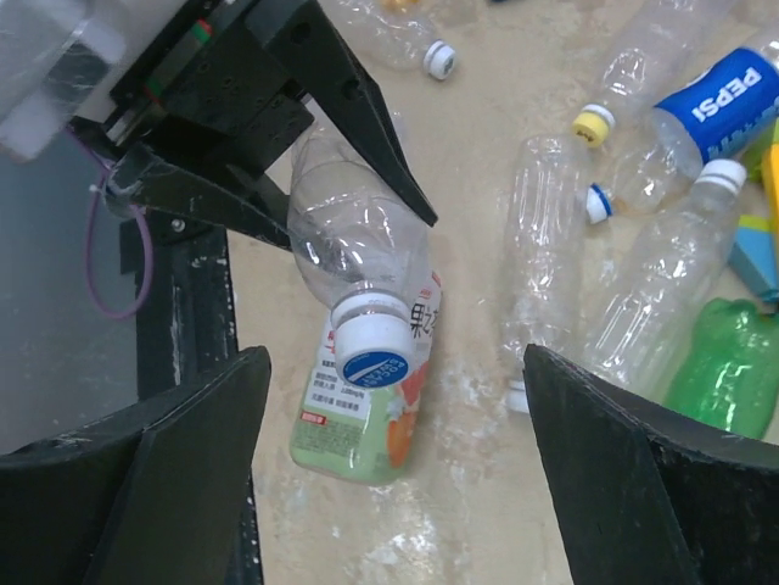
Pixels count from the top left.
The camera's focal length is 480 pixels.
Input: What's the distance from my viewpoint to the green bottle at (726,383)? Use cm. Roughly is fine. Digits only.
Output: 30
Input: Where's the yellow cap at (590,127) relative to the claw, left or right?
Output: right
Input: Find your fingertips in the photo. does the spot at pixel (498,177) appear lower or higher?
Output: higher
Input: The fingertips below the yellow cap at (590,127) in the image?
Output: yes
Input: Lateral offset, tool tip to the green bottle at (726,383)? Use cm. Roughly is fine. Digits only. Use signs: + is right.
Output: +21
